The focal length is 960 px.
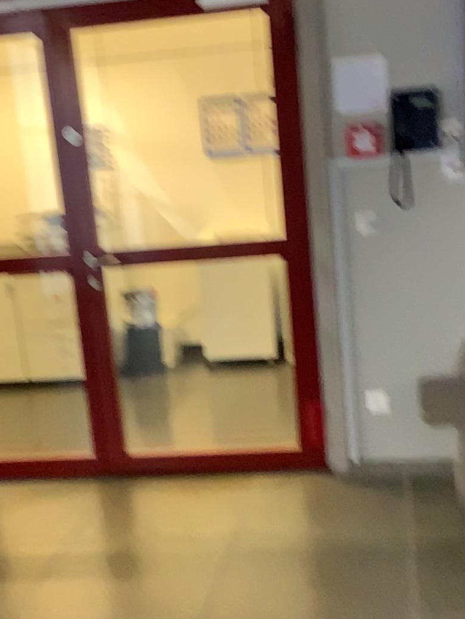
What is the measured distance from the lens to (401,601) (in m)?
3.12

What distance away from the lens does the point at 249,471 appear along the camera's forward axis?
4476 mm

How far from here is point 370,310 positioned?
4.15 meters

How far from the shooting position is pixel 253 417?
4.64 m

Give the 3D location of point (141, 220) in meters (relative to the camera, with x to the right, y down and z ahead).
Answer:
(-0.42, -0.41, 4.48)

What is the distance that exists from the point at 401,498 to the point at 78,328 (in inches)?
66.1

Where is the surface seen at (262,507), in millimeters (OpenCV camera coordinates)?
(131, 861, 4117)

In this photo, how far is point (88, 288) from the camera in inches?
175

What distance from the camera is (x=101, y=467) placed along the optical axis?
454 cm

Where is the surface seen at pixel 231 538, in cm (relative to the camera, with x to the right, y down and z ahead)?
(0, 91, 377)

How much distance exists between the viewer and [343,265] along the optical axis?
13.6ft

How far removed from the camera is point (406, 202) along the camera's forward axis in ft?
13.3

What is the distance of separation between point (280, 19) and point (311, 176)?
66cm

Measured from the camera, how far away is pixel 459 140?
12.9 feet
